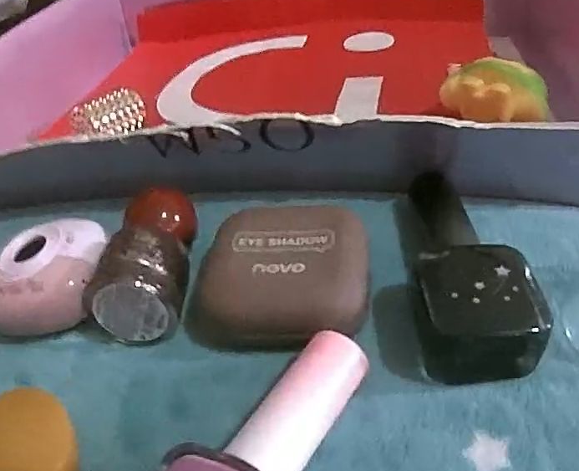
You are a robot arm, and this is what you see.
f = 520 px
- depth reading for the point at (503, 156): 0.163 m
- the point at (236, 66) distance to camera: 0.311 m
- the point at (298, 227)–the point at (272, 348) distance: 0.037 m
- the point at (272, 348) camera depth: 0.143 m
- direct distance the point at (246, 127)–the point at (503, 156): 0.086 m
- range to the point at (298, 227): 0.154 m
- farther from lens, the point at (507, 148) or the point at (442, 265): the point at (507, 148)
- depth reading for the point at (246, 127): 0.168 m
